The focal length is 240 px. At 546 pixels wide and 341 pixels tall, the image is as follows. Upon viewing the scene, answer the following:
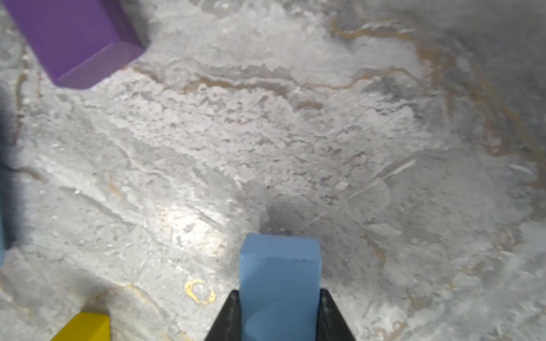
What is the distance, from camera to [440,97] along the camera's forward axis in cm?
9.1

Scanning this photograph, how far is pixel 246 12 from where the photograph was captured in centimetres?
8.8

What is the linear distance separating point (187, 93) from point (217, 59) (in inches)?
0.66

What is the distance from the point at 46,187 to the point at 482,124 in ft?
0.587

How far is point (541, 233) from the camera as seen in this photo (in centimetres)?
9.9

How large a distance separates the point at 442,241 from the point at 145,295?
0.133 meters

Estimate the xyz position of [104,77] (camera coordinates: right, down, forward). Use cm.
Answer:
(-6.4, -3.3, 9.3)

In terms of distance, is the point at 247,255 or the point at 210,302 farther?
the point at 210,302

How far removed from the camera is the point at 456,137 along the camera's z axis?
0.093m

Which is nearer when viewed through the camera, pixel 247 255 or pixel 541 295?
pixel 247 255

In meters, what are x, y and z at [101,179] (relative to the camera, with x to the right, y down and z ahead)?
(-0.070, 0.003, 0.101)

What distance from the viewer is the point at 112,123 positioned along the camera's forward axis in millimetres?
96

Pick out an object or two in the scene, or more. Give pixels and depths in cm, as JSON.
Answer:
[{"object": "light blue block", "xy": [279, 262], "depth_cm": 8.3}]

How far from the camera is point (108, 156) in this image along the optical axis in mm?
99

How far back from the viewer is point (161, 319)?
0.112 metres

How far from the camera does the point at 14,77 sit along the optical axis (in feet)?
0.310

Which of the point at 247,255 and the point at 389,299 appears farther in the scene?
the point at 389,299

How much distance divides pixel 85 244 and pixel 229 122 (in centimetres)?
8.0
